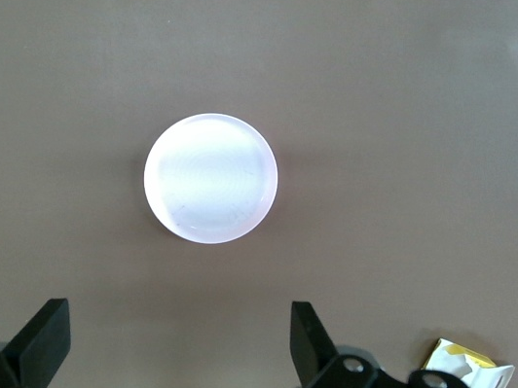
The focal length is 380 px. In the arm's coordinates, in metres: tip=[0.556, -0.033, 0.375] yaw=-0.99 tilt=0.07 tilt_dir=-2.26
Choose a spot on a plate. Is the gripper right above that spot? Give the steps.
Plate: at (211, 169)
Going straight down, the gripper lands at: (193, 168)
Offset right in the image ≈ 0.026 m
Offset up in the image ≈ -0.003 m
Image right, in the arm's axes = (cos(yaw), sin(yaw)) = (cos(-0.99), sin(-0.99)) = (0.549, -0.836)
Image up, in the arm's axes = (-sin(yaw), cos(yaw)) = (0.836, 0.549)
Move = offset right · image right + offset up · image up = 0.026 · (0.549, -0.836) + (-0.003) · (0.836, 0.549) = (0.012, -0.023) m
Goal = tip + move = (0.556, -0.033) + (0.012, -0.023) = (0.568, -0.056) m
Length of the move = √(0.012² + (-0.023)²) = 0.026 m
Lined up (within 0.02 m)? 0.026 ≥ 0.02, so no
